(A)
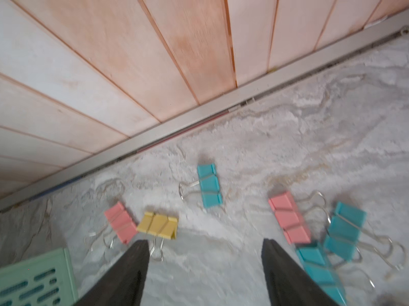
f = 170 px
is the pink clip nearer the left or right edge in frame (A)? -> right
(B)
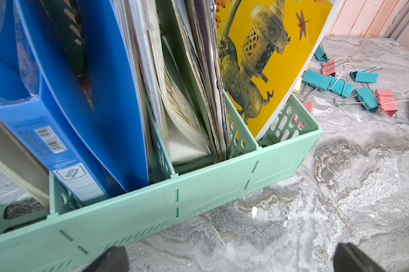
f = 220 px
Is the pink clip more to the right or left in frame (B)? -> right
